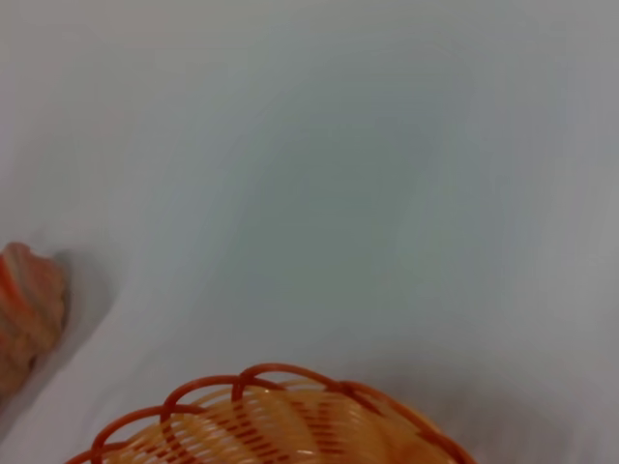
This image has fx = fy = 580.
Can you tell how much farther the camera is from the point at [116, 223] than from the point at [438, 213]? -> 72mm
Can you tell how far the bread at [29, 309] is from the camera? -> 283mm
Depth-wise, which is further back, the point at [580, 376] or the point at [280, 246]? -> the point at [280, 246]
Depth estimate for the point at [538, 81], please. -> 263mm
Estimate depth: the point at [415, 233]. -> 255mm
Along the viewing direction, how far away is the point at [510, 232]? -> 239mm
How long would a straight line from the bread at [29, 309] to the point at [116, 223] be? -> 66mm
